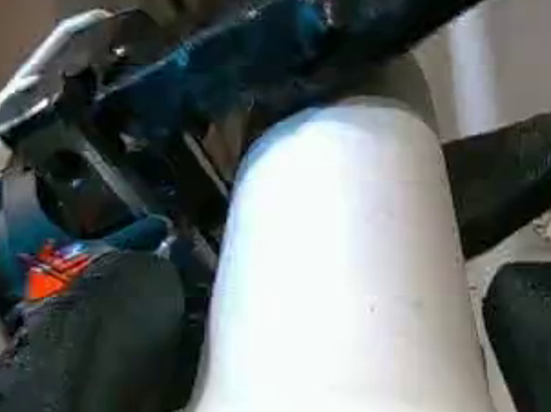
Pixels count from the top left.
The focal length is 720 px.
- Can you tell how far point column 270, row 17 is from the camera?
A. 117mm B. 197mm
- A
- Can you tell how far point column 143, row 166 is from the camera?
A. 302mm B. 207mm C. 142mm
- C
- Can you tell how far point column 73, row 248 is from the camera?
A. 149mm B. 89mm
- A
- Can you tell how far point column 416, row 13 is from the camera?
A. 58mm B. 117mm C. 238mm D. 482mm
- B
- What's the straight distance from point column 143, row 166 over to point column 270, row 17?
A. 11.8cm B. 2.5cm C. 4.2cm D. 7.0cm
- C
